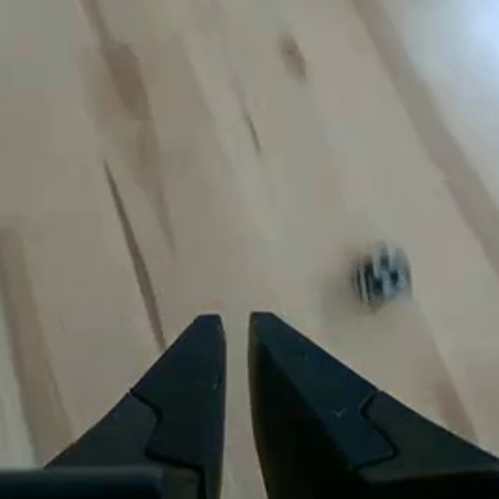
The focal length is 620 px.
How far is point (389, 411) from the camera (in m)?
0.071
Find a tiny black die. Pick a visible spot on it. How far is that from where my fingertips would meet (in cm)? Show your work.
Where the fingertips would meet: pixel (248, 349), depth ≈ 10.9 cm
Tiny black die: pixel (385, 276), depth ≈ 20.6 cm
Forward = object depth − fingertip depth = 20.6 − 10.9 = 9.7 cm
Right of the fingertips ≈ 5.6 cm
Down from the fingertips ≈ -0.8 cm
Straight-line distance = √(forward² + right² + down²) = √(9.7² + 5.6² + (-0.8)²) = 11.2 cm
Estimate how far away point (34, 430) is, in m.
0.178
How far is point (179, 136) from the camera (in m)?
0.222
